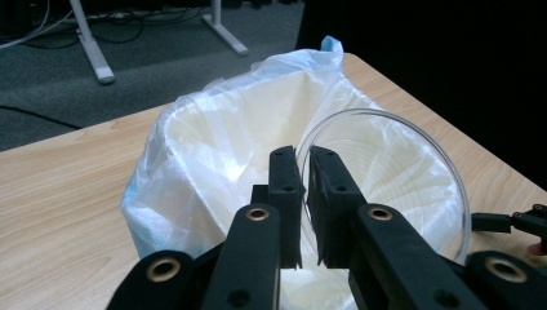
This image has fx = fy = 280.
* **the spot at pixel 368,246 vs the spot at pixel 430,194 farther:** the spot at pixel 430,194
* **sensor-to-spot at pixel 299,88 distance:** 24.3 cm
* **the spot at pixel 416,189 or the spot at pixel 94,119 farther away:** the spot at pixel 94,119
